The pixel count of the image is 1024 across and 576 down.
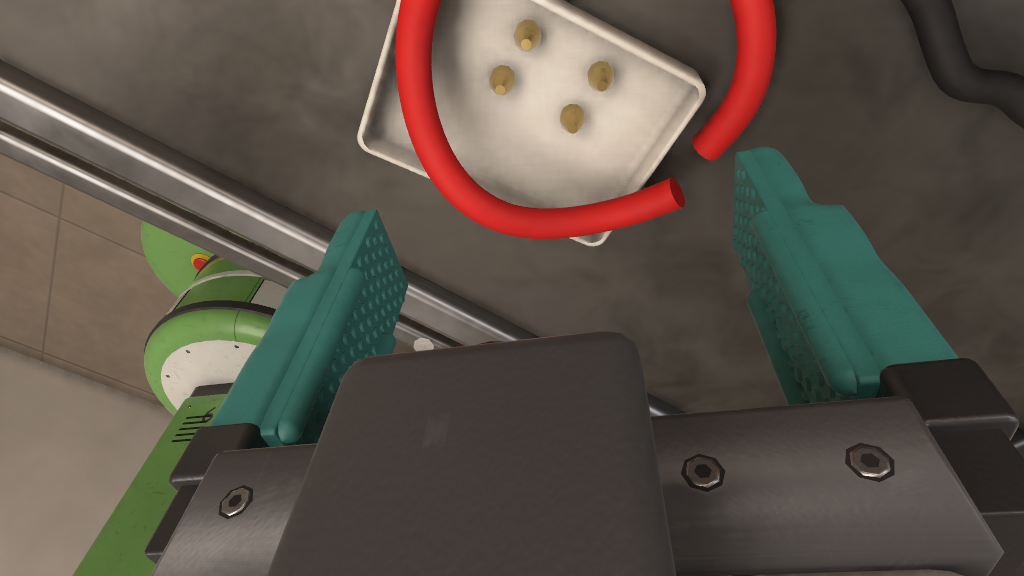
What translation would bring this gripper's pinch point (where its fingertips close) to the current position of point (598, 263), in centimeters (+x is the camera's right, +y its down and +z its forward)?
(5.6, -0.2, 28.3)

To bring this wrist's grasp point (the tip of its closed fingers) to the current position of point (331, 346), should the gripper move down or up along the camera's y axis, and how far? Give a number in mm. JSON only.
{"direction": "down", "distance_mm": 30}

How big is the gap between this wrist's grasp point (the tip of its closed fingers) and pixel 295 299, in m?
0.070

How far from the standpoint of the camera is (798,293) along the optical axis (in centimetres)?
9.9

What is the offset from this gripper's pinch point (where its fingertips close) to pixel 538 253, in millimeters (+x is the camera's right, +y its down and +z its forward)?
(9, -9, 280)

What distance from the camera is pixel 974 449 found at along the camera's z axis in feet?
0.233

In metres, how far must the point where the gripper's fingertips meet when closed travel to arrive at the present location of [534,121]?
0.227

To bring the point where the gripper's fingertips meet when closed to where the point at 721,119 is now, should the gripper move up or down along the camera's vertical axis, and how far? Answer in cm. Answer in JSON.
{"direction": "up", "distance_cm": 8.0}

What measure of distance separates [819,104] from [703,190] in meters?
0.085

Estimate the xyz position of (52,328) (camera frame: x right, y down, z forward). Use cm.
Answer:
(-135.4, 11.9, 166.1)

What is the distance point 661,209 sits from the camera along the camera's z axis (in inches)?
13.76

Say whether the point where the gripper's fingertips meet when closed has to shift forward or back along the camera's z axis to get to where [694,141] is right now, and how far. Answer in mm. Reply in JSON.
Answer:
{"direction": "forward", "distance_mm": 188}

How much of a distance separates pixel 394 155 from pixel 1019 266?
1.508 ft

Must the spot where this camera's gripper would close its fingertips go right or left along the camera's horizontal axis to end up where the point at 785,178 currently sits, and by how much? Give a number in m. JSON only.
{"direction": "right", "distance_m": 0.049}

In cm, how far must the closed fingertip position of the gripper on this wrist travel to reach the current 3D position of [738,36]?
21.5

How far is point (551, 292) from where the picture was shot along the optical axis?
18.19 inches

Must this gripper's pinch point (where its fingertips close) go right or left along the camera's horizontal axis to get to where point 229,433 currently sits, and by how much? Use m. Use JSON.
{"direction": "left", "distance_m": 0.061}

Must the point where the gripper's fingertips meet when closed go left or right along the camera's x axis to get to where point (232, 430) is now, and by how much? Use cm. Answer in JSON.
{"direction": "left", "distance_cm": 6.1}

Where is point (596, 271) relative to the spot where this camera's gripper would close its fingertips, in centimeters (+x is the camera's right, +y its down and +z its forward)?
(5.5, 0.5, 28.8)

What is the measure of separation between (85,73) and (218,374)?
688 mm
